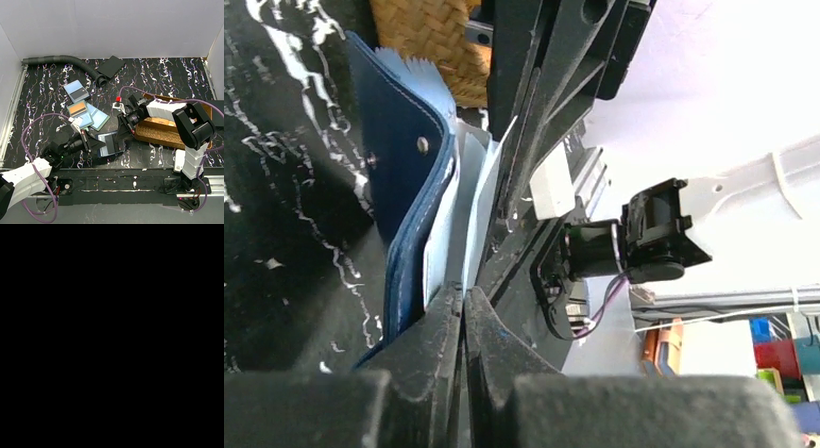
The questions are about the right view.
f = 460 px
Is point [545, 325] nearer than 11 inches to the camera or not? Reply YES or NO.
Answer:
NO.
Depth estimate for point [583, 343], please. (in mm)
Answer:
Around 556 millimetres.
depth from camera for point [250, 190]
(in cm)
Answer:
Around 18.5 centimetres.
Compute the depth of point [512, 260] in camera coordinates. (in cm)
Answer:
Around 41.9 centimetres.
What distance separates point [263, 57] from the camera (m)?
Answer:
Around 0.202 metres.
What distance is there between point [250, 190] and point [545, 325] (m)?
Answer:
Around 0.331 metres.
